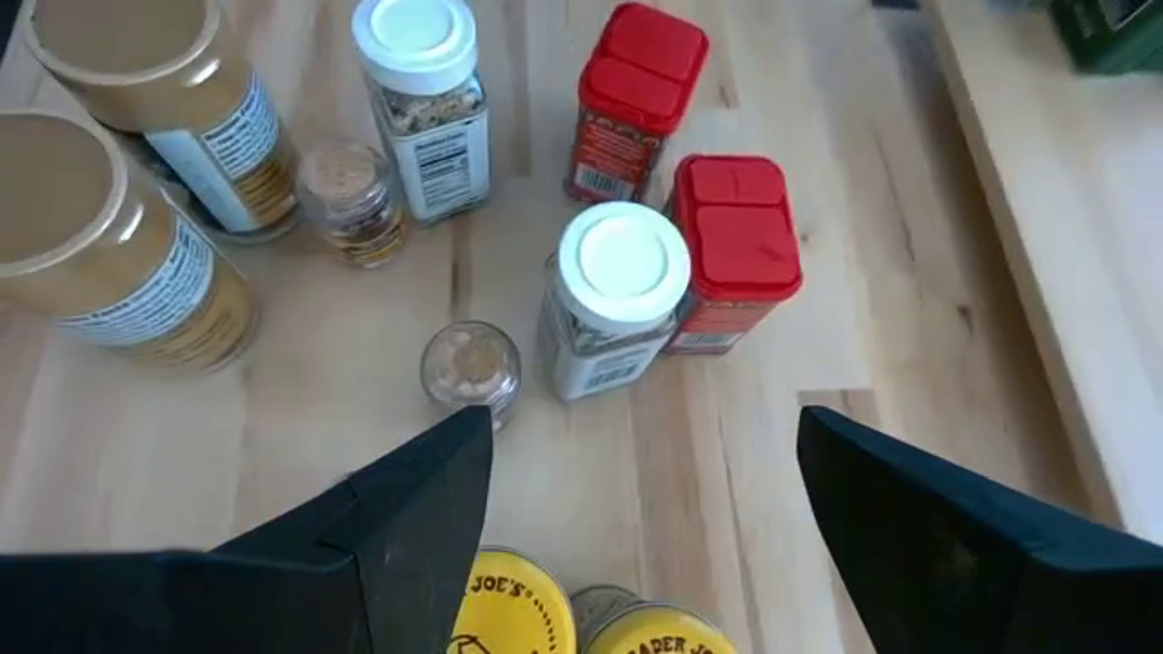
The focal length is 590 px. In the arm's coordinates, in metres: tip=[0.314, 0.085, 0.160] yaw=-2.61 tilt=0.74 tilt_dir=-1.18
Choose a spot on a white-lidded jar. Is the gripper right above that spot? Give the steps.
White-lidded jar: pixel (615, 298)
Spot straight below the gripper: (569, 508)
Offset right in the picture ≈ 0.004 m
Offset up in the picture ≈ 0.057 m
Picture right, in the arm's axes = (cos(yaw), sin(yaw)) = (cos(-2.61), sin(-2.61)) = (-0.862, -0.507)
Picture up, in the arm's axes = (-sin(yaw), cos(yaw)) = (0.507, -0.862)
Move = offset right * picture right + offset up * picture up = 0.004 * (-0.862, -0.507) + 0.057 * (0.507, -0.862) = (0.025, -0.051) m
Goal = tip + move = (0.314, 0.085) + (0.025, -0.051) = (0.339, 0.034) m
Length of the move = sqrt(0.025^2 + (-0.051)^2) = 0.057 m
Lined up (within 0.02 m)? 0.057 >= 0.02, so no
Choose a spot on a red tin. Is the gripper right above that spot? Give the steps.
Red tin: pixel (738, 246)
Spot straight below the gripper: (569, 508)
Offset right in the picture ≈ 0.058 m
Offset up in the picture ≈ 0.093 m
Picture right, in the arm's axes = (cos(yaw), sin(yaw)) = (cos(-2.61), sin(-2.61)) = (-0.862, -0.507)
Picture up, in the arm's axes = (-sin(yaw), cos(yaw)) = (0.507, -0.862)
Move = offset right * picture right + offset up * picture up = 0.058 * (-0.862, -0.507) + 0.093 * (0.507, -0.862) = (-0.003, -0.110) m
Goal = tip + move = (0.314, 0.085) + (-0.003, -0.110) = (0.311, -0.025) m
Length of the move = sqrt((-0.003)^2 + (-0.110)^2) = 0.110 m
Lined up (within 0.02 m)? 0.110 >= 0.02, so no
